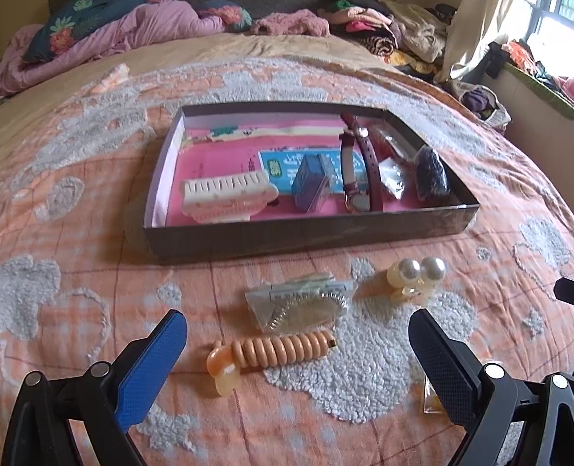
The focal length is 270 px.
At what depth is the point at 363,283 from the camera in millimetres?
203

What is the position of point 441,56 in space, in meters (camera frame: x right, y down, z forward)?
(0.961, -1.127, 1.260)

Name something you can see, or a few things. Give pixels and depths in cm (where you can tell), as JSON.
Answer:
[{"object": "pale curtain", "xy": [470, 13]}, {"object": "orange blanket", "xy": [74, 311], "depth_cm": 15.4}]

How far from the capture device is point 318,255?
0.215 meters

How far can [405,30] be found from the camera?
124.8cm

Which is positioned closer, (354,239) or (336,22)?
(354,239)

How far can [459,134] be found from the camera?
0.445 m

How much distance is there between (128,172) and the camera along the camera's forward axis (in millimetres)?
264

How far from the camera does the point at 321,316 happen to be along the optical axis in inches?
6.78

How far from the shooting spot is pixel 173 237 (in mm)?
177

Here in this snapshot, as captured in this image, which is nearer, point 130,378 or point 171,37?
point 130,378

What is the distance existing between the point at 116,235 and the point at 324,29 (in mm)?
1462

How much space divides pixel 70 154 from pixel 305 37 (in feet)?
4.124

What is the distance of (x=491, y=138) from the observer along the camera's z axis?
46.1 centimetres

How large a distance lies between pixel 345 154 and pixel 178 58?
0.780 metres

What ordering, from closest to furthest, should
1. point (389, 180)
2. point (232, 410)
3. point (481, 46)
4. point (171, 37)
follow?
point (232, 410) < point (389, 180) < point (171, 37) < point (481, 46)

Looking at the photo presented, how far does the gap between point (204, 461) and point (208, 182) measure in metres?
0.194

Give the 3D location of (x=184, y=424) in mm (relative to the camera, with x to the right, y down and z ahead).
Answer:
(-61, 112, 124)
